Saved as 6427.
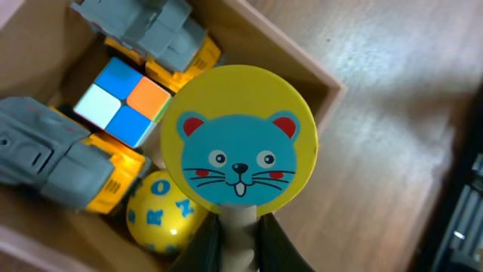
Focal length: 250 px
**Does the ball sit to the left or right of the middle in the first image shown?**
Left

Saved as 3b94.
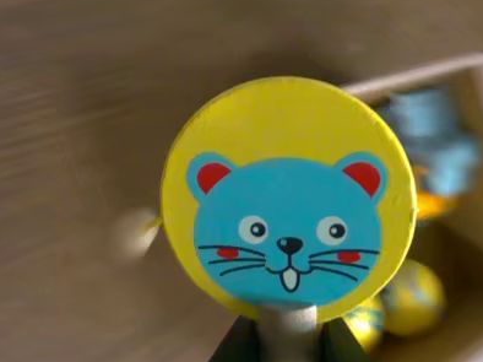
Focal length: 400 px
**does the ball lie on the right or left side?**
Right

